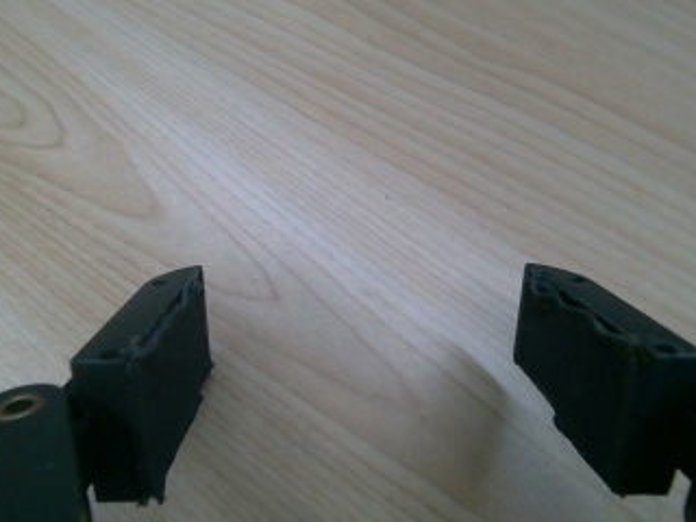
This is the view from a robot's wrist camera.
Estimate the true distance between the spot at (455, 107) and the spot at (301, 77). (in metres) Tell me briefly.

0.052 metres

Depth comparison between the spot at (301, 77) and the spot at (309, 375): which is farther? Tell me briefly.

The spot at (301, 77) is further away.

what depth is the spot at (14, 373) at
(in metres) Tell me briefly.

Close to 0.095 metres.

How far is the spot at (588, 455) from where the picture was taken? (in metres) Tell me briefly.

It's about 0.074 metres away.

Looking at this photo, is the spot at (75, 216) or the spot at (455, 107) farther from where the picture was taken? Tell me briefly.

The spot at (455, 107) is the more distant one.

Report the depth value at the spot at (107, 92). (in metres) Tell me briefly.

Approximately 0.140 metres.

Quick check: how far is the spot at (309, 375) from the spot at (588, 455)? (in metres) Tell me briefly.

Around 0.055 metres, point to point.

